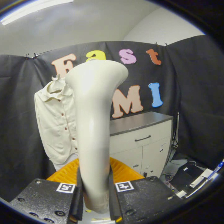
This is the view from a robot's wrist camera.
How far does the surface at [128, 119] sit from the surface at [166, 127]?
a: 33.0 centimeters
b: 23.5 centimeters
a: 33.0 centimeters
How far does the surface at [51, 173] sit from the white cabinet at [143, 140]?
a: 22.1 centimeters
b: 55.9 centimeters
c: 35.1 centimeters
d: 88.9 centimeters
d: 88.9 centimeters
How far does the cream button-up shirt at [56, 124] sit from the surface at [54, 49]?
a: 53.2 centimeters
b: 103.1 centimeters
b: 103.1 centimeters
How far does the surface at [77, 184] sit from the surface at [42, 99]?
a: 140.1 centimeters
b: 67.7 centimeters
b: 67.7 centimeters
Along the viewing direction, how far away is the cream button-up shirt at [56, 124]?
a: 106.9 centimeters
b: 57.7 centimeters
b: 57.7 centimeters
